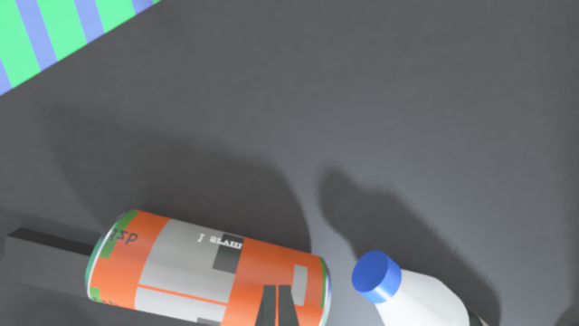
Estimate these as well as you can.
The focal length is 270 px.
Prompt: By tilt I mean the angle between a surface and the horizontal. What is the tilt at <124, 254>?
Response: 40 degrees.

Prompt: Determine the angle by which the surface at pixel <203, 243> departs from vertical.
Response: 16 degrees.

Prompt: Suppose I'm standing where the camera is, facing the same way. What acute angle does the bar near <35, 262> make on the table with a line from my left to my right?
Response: 19 degrees.

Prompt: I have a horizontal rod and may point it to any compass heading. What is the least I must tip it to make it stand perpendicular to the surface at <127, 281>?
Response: 78 degrees.

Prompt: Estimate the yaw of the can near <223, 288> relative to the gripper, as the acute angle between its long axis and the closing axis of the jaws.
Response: 17 degrees.

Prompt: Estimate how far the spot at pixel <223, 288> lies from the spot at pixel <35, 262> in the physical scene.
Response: 138 millimeters.

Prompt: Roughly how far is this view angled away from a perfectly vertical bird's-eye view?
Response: 16 degrees.

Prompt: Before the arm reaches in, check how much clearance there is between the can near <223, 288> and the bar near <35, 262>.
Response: 8 millimeters.

